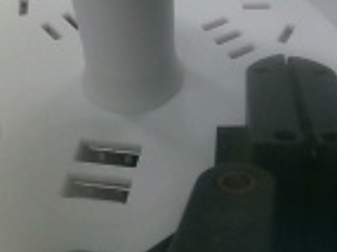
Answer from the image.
the spot at (156, 78) observed depth - 4.6 inches
the spot at (272, 217) depth estimate - 2.5 inches
the spot at (34, 168) depth estimate - 4.4 inches
far object the spot at (331, 185) vs the spot at (31, 1) - the spot at (31, 1)
